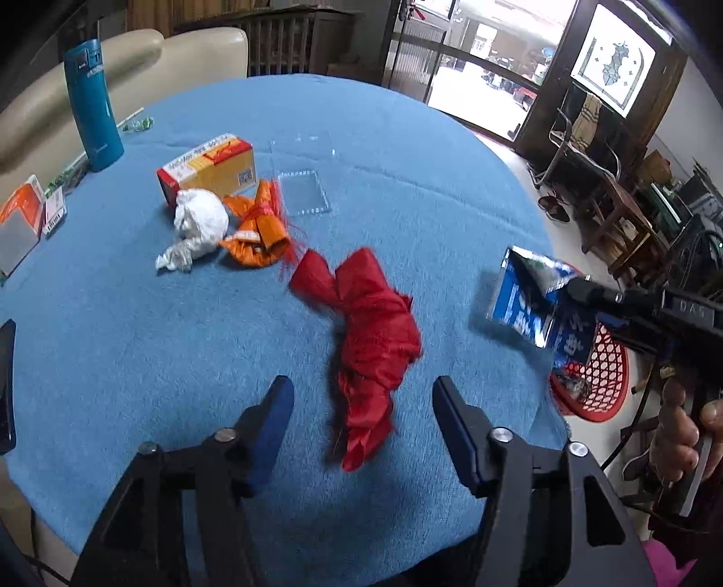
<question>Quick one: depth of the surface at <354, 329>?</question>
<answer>5.9 in</answer>
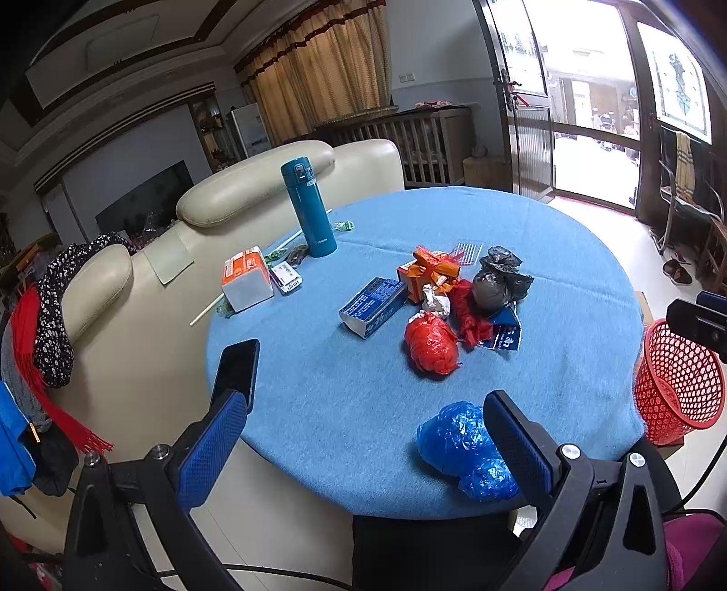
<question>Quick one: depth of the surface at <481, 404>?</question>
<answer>10.5 in</answer>
